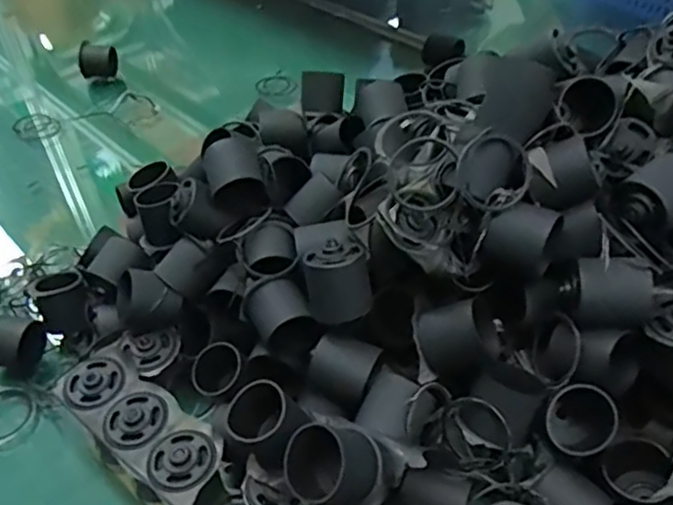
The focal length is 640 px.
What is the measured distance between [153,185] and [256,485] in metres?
0.204

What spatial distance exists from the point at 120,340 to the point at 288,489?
0.133 metres

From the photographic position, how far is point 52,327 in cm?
38.9

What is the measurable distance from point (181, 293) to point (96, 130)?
0.977 m

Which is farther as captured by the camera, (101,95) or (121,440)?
(101,95)

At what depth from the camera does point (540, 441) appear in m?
0.296

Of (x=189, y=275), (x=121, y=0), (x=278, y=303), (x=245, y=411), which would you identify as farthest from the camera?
(x=121, y=0)

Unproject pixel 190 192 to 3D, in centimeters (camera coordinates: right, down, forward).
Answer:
(-8.3, -3.4, 36.2)

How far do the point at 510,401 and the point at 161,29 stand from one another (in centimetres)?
115.3

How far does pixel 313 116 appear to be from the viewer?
0.446 metres

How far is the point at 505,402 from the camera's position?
11.25 inches

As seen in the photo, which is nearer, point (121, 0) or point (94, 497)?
point (94, 497)

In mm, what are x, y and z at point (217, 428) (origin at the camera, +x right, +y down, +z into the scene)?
(-60, 88, 316)

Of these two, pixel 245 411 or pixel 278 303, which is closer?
pixel 245 411

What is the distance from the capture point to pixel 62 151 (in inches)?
48.81

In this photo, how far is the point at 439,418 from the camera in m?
0.311

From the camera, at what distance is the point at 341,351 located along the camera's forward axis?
320 millimetres

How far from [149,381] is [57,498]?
0.074 m

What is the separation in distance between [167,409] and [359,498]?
0.112m

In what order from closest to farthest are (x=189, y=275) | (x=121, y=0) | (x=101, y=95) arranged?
(x=189, y=275)
(x=101, y=95)
(x=121, y=0)

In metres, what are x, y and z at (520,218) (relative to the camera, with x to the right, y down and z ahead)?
(0.081, -0.015, 0.287)

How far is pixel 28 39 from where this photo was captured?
1.112 metres

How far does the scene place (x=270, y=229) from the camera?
1.129ft
